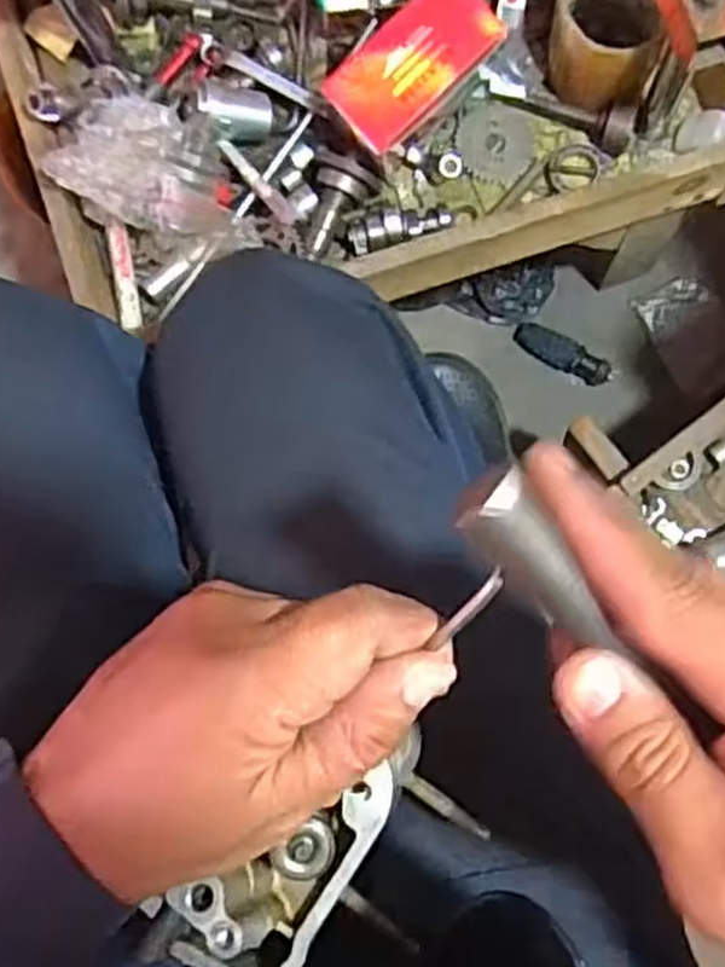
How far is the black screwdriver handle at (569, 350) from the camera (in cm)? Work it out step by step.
Edge pixels: (514, 330), (612, 377)
Physical span ≈ 11.6 cm
Span in the image = √((612 - 514)² + (377 - 330)²) = 109 px
Focal length ≈ 880 px
Depth = focal length × physical span / span in the image = 880 × 11.6 / 109 = 93.7 cm
